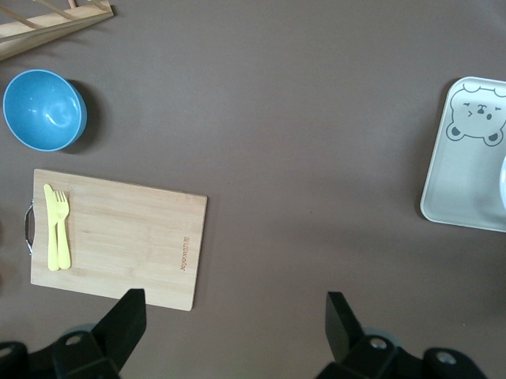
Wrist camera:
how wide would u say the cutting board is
roughly 327 millimetres
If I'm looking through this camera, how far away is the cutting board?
It's 592 millimetres away.
